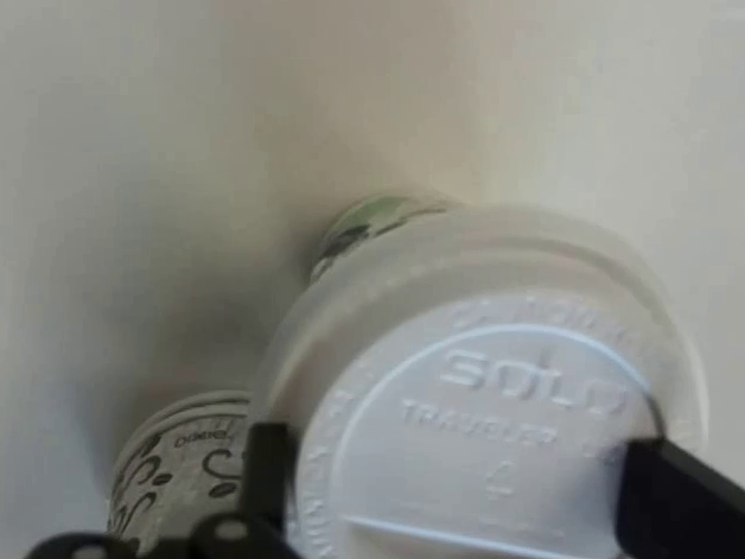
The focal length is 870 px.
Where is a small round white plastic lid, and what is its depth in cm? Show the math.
Pixel: (483, 356)
Endpoints: (303, 295), (614, 503)
Span in pixels = √((614 - 303)² + (503 - 295)²) = 374 px
Actual span ≈ 6.9 cm
Depth = focal length · actual span / span in pixels = 870 · 6.9 / 374 = 16.1 cm
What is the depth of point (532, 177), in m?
0.261
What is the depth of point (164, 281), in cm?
27.6
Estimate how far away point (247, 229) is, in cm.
26.9
